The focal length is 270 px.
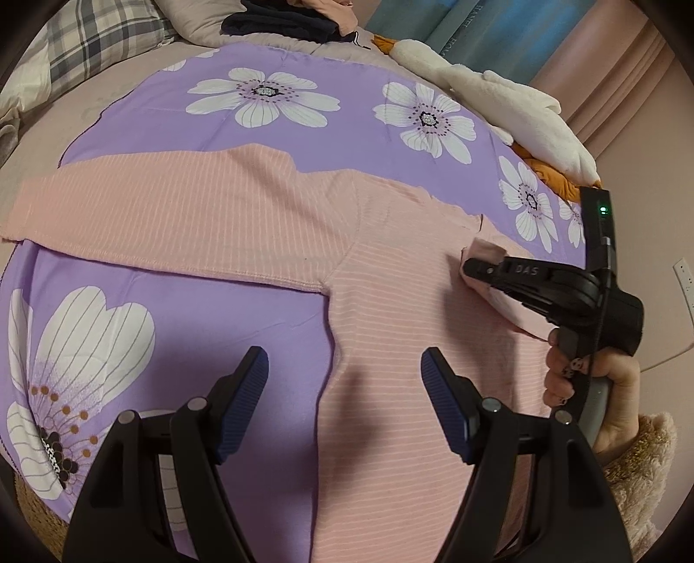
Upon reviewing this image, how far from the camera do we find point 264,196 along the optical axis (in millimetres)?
211

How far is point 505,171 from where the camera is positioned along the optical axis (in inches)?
18.82

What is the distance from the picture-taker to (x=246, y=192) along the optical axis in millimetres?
206

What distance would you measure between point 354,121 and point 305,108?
0.272 feet

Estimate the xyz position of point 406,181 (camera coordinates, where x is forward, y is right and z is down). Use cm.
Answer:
(33.4, 7.9, -13.7)

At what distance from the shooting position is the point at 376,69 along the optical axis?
43.7 centimetres

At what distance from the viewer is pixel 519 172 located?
50.4 centimetres

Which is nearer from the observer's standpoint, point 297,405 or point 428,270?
point 297,405

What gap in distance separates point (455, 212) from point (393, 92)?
0.328 meters

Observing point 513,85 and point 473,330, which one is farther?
point 513,85

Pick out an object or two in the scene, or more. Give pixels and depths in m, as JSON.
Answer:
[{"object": "sleeve", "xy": [152, 212], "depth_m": 0.161}, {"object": "purple flowered sheet", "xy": [304, 117], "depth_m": 0.320}]

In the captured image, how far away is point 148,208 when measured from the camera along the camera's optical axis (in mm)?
162

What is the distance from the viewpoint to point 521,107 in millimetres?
464

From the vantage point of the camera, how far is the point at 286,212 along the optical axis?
0.701 ft

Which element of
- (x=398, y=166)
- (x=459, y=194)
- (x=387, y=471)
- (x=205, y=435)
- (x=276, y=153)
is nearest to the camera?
(x=205, y=435)

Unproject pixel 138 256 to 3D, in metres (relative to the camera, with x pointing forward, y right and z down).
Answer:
(0.143, -0.146, -0.019)

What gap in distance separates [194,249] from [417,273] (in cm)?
19.0

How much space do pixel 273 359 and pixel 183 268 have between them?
86 millimetres
